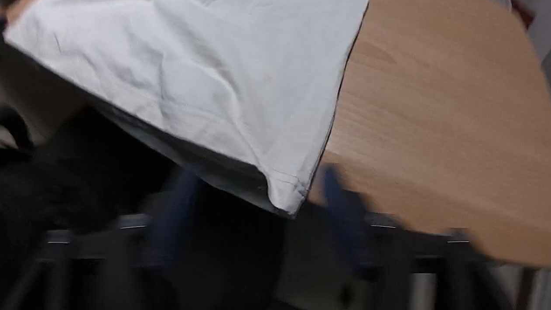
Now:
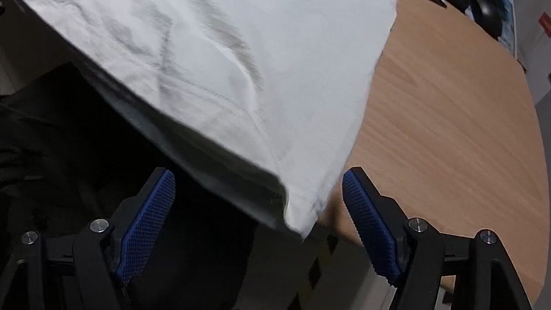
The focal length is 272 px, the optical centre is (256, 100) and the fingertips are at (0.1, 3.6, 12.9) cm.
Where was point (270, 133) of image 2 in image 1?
[253, 134]
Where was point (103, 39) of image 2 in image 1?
[110, 81]
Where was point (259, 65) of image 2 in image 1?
[238, 78]
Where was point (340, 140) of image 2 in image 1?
[316, 129]
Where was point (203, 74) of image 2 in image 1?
[192, 95]
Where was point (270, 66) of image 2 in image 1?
[250, 77]
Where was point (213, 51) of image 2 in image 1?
[200, 74]
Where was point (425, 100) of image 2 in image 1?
[408, 75]
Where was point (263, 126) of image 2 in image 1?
[246, 129]
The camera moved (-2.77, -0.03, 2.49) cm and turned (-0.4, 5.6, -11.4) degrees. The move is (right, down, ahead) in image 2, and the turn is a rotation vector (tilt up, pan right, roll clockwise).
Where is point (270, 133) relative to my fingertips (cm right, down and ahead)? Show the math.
In image 1: (253, 134)
Lens distortion: small
Without the rotation = (253, 134) rotated by (0.4, -5.6, 11.4) degrees = (220, 128)
Shift in x = 220 − 270 = -50 px
Pixels from centre = 220 − 256 = -36 px
Depth = (focal length × move right − pixels from centre × move ahead) ÷ shift = (272 × (-2.77) − (-36) × 2.49) ÷ (-50) = (-753.44 − (-89.64)) ÷ (-50) = -663.8 ÷ (-50) = 13.3 cm
Right of the camera = (x − centre x) × depth ÷ focal length = (270 − 256) × 13.3 ÷ 272 = 0.7 cm
Down from the camera = (y − centre y) × depth ÷ focal length = (133 − 100) × 13.3 ÷ 272 = 1.6 cm
Offset = (right, down, depth) − fingertips = (0.7, 1.6, 13.3) − (0.1, 3.6, 12.9) = (0.6, -2.0, 0.4) cm
Between the fingers? no
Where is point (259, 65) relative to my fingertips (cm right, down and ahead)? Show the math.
In image 1: (238, 78)
Lens distortion: small
Without the rotation = (238, 78) rotated by (0.4, -5.6, 11.4) degrees = (216, 70)
Shift in x = 216 − 259 = -43 px
Pixels from centre = 216 − 256 = -40 px
Depth = (focal length × move right − pixels from centre × move ahead) ÷ shift = (272 × (-2.77) − (-40) × 2.49) ÷ (-43) = (-753.44 − (-99.6)) ÷ (-43) = -653.84 ÷ (-43) = 15.2 cm
Right of the camera = (x − centre x) × depth ÷ focal length = (259 − 256) × 15.2 ÷ 272 = 0.2 cm
Down from the camera = (y − centre y) × depth ÷ focal length = (65 − 100) × 15.2 ÷ 272 = -2.0 cm
Offset = (right, down, depth) − fingertips = (0.2, -2.0, 15.2) − (0.1, 3.6, 12.9) = (0.1, -5.6, 2.3) cm
Between the fingers? no
